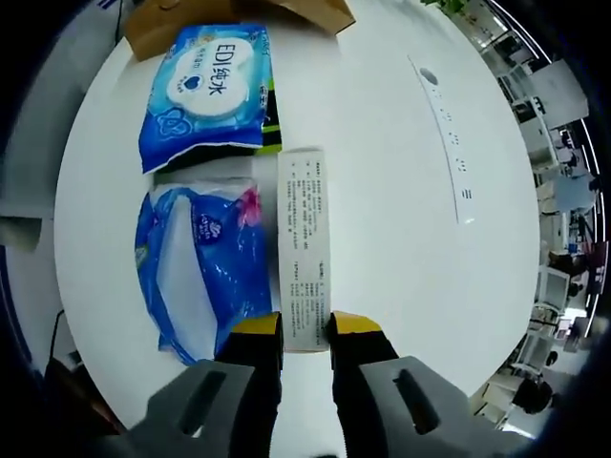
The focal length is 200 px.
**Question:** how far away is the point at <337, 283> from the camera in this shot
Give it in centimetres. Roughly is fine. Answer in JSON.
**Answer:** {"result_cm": 17}

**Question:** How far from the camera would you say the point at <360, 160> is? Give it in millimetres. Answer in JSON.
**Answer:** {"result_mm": 184}

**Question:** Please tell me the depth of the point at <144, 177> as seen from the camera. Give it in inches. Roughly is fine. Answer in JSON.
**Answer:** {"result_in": 6}

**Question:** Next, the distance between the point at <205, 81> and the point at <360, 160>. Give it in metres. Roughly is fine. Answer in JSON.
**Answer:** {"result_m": 0.16}

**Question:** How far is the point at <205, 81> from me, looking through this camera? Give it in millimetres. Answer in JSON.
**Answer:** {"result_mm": 119}

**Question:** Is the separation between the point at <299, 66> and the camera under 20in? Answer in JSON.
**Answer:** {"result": true}

